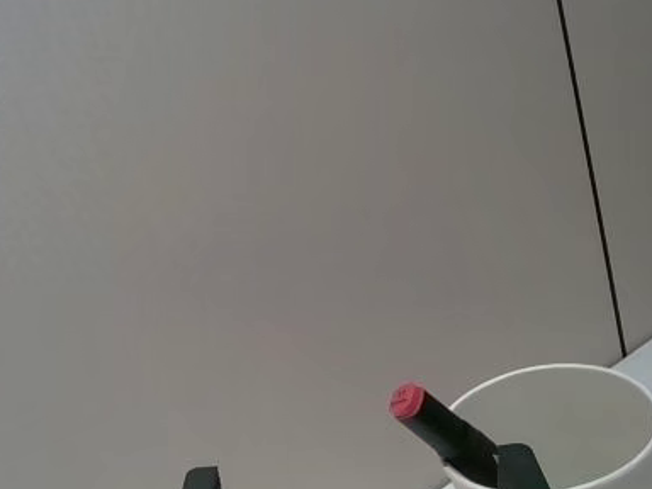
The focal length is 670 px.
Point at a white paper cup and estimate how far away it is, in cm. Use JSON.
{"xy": [590, 420], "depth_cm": 29.8}
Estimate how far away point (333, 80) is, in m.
0.358
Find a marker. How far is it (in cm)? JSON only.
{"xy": [445, 432], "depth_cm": 25.4}
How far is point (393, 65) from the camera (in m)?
0.374
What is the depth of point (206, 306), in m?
0.337
